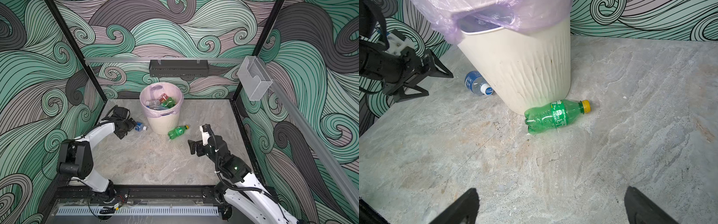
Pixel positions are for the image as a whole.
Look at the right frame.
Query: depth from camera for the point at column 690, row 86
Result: 13.7 in
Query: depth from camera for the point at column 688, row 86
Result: 13.8 in
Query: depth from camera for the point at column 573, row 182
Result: 12.1 in
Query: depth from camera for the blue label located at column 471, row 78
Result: 18.8 in
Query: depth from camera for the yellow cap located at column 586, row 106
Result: 13.7 in
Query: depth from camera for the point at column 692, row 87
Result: 13.6 in
